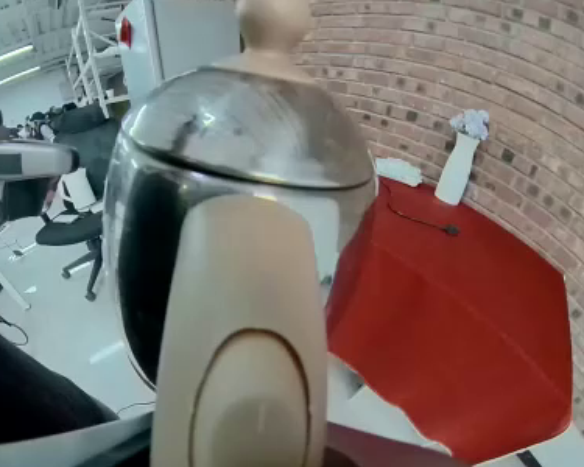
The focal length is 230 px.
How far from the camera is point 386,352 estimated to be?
64.3 centimetres

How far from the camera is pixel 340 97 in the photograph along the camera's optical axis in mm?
1134

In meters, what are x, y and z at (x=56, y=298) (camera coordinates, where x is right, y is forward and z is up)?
(-1.548, 1.012, -0.363)

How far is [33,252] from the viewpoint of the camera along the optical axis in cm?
129.9

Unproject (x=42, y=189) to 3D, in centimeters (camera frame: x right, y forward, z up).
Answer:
(-21.7, 14.0, 5.7)

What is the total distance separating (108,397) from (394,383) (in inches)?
47.68

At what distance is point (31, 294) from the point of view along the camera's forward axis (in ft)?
3.206

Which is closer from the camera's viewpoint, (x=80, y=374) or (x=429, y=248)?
(x=429, y=248)

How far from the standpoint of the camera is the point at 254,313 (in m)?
0.059

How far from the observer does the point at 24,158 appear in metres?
0.110

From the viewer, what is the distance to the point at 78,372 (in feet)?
2.326

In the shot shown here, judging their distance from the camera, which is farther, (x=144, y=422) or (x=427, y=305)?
(x=427, y=305)

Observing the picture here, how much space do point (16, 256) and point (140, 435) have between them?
107.31 inches

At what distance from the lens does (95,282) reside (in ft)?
3.869

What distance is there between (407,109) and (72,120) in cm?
193.6

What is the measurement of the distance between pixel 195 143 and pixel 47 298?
1.895 m

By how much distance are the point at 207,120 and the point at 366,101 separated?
3.886ft

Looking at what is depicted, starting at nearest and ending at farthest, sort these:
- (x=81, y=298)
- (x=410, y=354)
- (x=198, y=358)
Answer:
(x=198, y=358)
(x=410, y=354)
(x=81, y=298)

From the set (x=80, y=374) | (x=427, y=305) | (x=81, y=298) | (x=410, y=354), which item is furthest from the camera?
(x=81, y=298)

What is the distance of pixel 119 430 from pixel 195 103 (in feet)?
0.390

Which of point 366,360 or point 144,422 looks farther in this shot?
point 366,360

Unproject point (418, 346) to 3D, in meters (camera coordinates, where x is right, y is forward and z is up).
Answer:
(0.339, 0.559, -0.267)

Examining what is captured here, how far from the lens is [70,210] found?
1126mm
